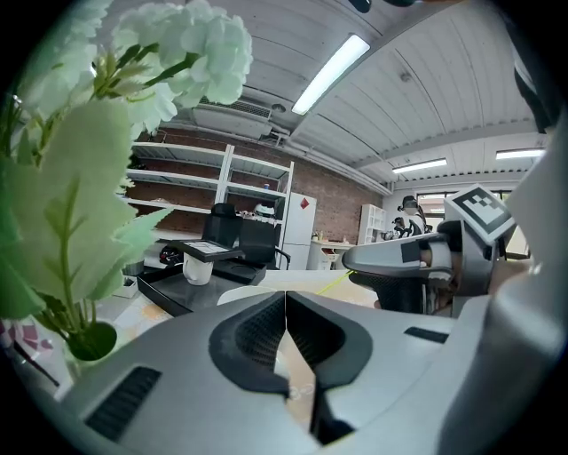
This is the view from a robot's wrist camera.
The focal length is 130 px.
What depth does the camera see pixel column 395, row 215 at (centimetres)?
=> Looks like 348.7 centimetres.
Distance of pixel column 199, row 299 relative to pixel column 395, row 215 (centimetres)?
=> Approximately 493.5 centimetres.
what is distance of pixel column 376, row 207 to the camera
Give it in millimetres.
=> Somewhere near 3369 millimetres.
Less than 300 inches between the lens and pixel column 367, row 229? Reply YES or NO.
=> YES.
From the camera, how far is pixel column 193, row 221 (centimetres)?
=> Pixel column 193, row 221 sits about 204.7 centimetres away.
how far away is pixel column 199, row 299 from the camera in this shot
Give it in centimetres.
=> Around 24.2 centimetres.
